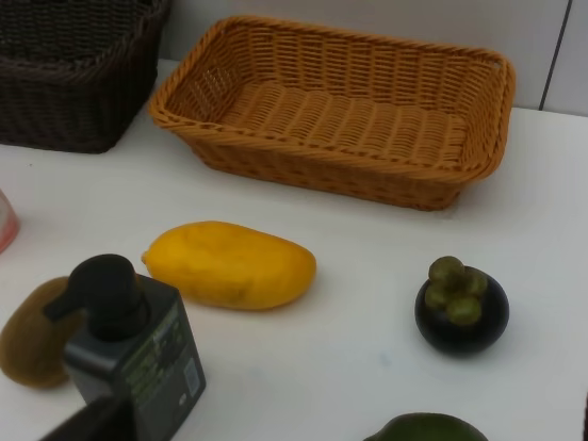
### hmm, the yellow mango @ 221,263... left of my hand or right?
left

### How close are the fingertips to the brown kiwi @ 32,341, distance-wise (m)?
around 0.348 metres

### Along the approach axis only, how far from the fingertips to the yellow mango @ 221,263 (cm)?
around 32.1 centimetres

